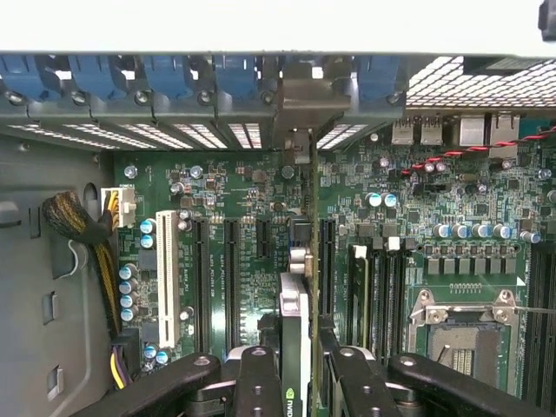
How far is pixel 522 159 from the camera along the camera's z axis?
22.5 cm

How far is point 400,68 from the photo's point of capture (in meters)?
0.100

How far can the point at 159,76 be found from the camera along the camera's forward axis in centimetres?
9.8

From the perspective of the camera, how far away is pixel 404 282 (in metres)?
0.226

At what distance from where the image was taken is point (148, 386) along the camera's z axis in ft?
0.290

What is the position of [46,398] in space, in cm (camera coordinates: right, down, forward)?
(-11.2, 9.0, 16.4)

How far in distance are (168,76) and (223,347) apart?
0.184 metres

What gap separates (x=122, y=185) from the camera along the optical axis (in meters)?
0.219

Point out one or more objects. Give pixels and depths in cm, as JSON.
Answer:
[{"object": "green motherboard", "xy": [235, 186], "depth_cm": 22.1}, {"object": "square processor socket", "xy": [465, 334], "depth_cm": 23.0}, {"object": "gpu", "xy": [294, 322], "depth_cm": 13.3}]

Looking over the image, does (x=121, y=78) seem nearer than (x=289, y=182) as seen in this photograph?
Yes

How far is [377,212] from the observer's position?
0.225 meters

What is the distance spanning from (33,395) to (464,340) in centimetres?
25.1

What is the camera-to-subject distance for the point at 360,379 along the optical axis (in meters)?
0.091

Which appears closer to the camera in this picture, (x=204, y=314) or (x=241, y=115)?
(x=241, y=115)

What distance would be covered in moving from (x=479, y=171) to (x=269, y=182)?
0.139 m

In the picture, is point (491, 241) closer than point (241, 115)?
No

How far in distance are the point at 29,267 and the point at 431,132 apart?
22.4 centimetres

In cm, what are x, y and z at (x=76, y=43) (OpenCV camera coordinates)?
(-4.1, -3.4, 6.8)
